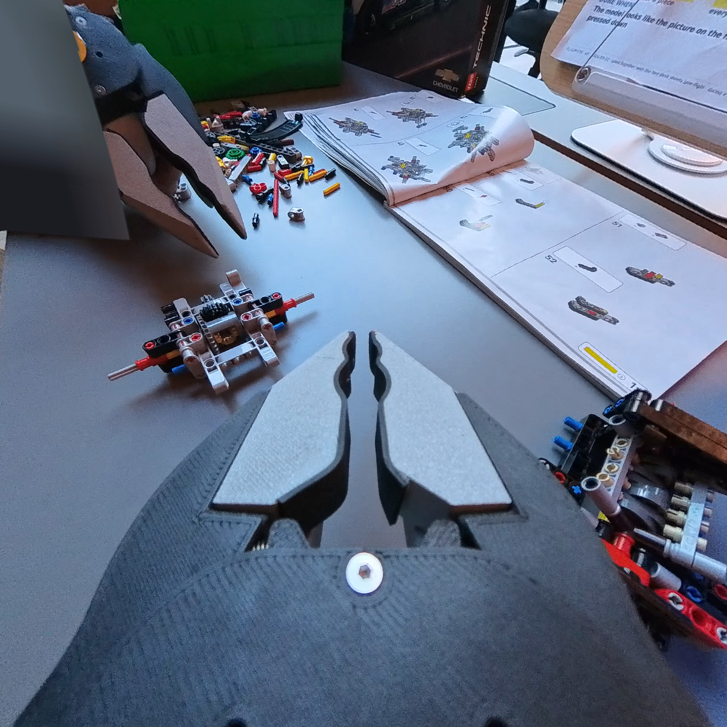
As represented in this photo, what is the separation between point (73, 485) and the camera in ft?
0.532

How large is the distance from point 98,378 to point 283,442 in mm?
193

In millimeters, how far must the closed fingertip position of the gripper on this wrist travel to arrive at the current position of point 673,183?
421

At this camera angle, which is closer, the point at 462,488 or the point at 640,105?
the point at 462,488

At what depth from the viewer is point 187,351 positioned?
7.00 inches

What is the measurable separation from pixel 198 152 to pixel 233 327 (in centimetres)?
13.3

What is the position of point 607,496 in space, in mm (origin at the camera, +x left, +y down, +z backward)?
(-102, 56, -127)

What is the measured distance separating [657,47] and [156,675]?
1.617 feet

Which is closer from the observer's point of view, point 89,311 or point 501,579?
point 501,579

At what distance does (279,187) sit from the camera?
315 mm

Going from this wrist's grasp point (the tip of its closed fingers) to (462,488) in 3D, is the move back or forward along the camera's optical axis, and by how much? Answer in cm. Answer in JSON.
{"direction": "back", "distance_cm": 8.5}

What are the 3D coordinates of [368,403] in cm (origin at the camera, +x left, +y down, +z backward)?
(-0.3, 2.5, -19.1)

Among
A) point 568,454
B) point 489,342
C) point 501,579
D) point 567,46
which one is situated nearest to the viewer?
point 501,579

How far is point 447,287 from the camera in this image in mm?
247

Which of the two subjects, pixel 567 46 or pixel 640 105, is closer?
pixel 640 105

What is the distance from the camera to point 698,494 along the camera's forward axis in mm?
131

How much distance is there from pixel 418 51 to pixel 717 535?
2.127ft

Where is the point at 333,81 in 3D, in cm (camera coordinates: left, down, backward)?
(4.9, -44.9, -48.6)

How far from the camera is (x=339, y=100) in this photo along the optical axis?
46.0cm

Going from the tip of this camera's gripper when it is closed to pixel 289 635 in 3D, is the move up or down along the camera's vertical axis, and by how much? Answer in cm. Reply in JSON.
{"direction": "down", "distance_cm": 5.3}

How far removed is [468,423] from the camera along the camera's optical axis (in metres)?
0.084

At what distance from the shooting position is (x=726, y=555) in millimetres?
147

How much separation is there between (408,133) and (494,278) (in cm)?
26.6

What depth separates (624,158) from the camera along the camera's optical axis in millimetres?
362

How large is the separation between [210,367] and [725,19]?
1.575 ft

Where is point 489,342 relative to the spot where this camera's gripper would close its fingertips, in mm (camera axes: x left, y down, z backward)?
(-90, -1, -65)

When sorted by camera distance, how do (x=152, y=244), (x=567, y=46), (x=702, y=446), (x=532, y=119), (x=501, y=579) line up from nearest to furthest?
(x=501, y=579) → (x=702, y=446) → (x=152, y=244) → (x=567, y=46) → (x=532, y=119)
